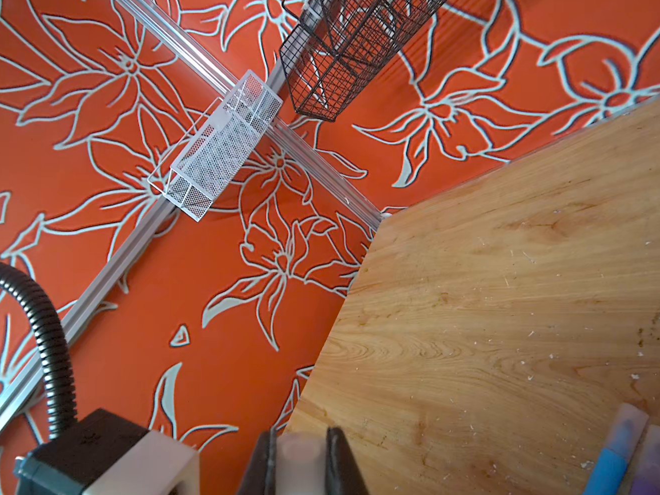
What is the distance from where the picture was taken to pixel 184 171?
1.741ft

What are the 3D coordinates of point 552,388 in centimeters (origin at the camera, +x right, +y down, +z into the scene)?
(20.1, 12.1, 32.2)

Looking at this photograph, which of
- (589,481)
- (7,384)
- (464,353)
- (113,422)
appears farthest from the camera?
(7,384)

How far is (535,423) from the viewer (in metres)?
0.315

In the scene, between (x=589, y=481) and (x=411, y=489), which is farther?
(x=411, y=489)

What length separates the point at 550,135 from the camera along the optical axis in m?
0.554

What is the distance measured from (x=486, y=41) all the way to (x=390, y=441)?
1.716 ft

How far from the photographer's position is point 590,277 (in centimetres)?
36.0

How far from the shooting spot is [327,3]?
0.511 metres

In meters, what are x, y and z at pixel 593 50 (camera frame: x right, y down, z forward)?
(0.325, -0.230, 0.455)

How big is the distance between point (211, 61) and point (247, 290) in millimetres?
480

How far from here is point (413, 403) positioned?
43.6 cm

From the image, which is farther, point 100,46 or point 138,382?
point 100,46

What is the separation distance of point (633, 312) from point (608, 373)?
5.7 centimetres

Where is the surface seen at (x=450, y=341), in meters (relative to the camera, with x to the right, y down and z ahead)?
(0.154, 0.116, 0.450)

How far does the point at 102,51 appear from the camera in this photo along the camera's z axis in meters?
0.648

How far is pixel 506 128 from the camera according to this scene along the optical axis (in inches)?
22.68

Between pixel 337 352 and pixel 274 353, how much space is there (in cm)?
14.4

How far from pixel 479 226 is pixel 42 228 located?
0.729m

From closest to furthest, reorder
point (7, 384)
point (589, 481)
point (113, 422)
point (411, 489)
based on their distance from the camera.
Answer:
point (113, 422)
point (589, 481)
point (411, 489)
point (7, 384)

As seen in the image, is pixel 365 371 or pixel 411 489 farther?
pixel 365 371

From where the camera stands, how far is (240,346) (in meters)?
0.673

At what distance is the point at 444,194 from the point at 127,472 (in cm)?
68.0
